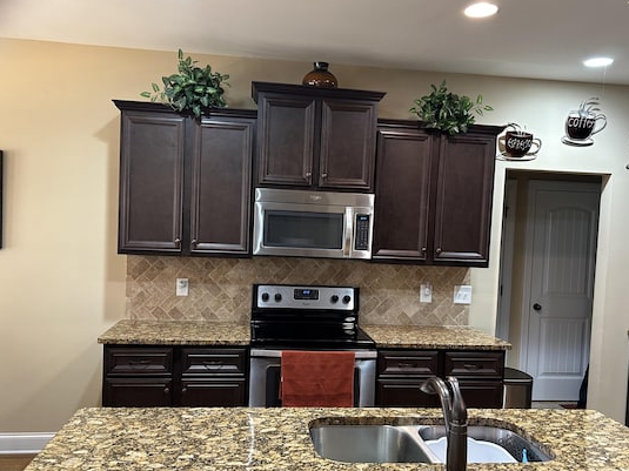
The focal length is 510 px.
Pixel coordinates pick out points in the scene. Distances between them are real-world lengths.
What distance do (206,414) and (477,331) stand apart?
244 cm

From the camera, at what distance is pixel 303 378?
2841mm

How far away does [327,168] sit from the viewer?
128 inches

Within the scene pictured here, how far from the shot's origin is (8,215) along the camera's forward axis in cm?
340

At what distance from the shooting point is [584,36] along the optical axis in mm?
2931

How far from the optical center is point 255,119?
3.23 metres

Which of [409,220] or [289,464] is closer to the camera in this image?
[289,464]

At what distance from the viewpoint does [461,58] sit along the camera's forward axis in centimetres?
339

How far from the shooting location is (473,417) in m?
1.74

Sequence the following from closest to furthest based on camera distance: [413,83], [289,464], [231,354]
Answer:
[289,464]
[231,354]
[413,83]

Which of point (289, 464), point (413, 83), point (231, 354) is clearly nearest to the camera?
point (289, 464)

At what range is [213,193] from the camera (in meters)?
3.21

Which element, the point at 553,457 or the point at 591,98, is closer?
the point at 553,457

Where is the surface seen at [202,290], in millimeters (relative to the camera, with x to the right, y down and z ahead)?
(-782, 388, 3540)

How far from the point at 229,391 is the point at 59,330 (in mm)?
1363

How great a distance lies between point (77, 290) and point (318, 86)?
2.12 meters

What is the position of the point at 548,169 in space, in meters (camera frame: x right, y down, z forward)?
(1.74, -0.49, 3.79)

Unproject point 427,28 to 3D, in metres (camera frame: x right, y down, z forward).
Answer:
(0.64, -1.17, 2.92)

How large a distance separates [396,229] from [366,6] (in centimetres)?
138

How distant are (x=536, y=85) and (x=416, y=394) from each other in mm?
2423

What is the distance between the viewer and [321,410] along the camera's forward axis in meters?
1.78

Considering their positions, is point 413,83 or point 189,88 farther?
point 413,83

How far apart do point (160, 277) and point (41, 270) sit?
78 cm
